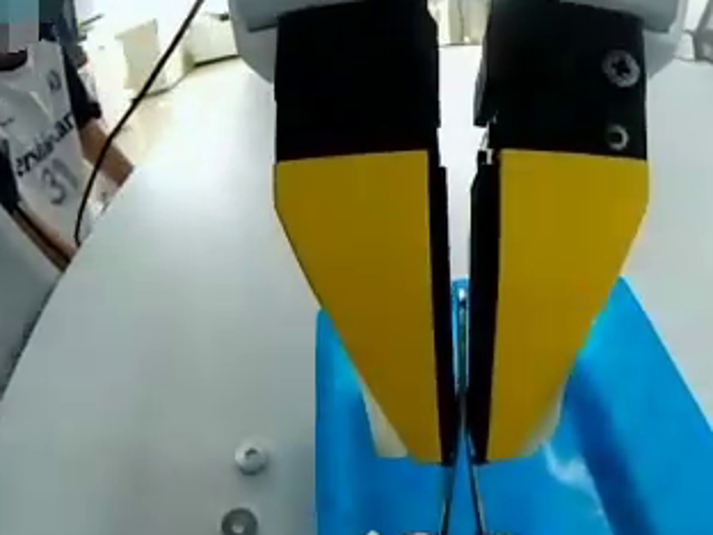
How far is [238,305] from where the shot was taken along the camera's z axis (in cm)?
27.4

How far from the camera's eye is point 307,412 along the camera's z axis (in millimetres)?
207

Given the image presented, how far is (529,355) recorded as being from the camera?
6.3 centimetres

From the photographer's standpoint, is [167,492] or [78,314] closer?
[167,492]

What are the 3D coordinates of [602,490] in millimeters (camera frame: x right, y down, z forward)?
(90, 84, 150)

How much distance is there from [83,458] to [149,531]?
0.202 ft

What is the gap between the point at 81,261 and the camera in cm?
34.8

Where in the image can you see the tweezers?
(474, 481)

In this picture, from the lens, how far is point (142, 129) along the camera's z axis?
9.970ft

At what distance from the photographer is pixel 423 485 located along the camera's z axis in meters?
0.17

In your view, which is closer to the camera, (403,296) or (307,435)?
(403,296)

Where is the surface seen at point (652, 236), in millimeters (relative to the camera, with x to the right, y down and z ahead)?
(190, -25, 273)

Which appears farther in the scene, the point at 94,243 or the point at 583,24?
the point at 94,243

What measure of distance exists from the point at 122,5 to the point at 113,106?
4.172ft

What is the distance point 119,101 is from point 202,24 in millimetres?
1178

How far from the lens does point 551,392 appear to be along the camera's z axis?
2.50 inches

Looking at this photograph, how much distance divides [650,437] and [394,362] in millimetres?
130

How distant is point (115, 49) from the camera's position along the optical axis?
3193mm
